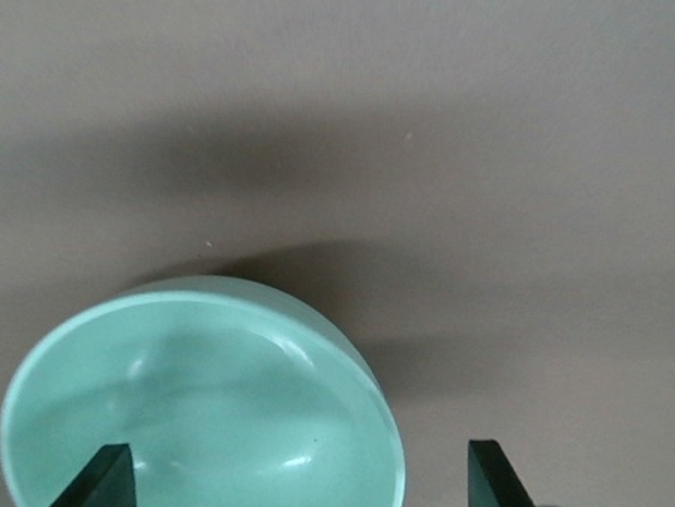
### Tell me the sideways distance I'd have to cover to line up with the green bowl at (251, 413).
Left: 2.4cm.

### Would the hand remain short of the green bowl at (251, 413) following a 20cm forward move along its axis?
No.

